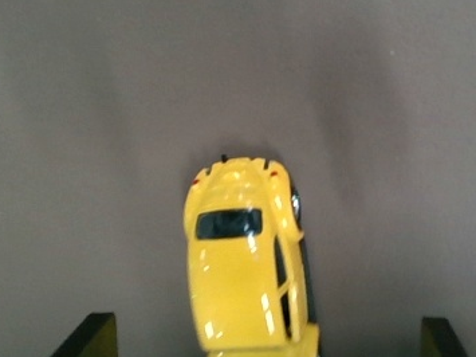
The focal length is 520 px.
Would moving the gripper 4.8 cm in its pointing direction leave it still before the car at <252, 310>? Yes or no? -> no
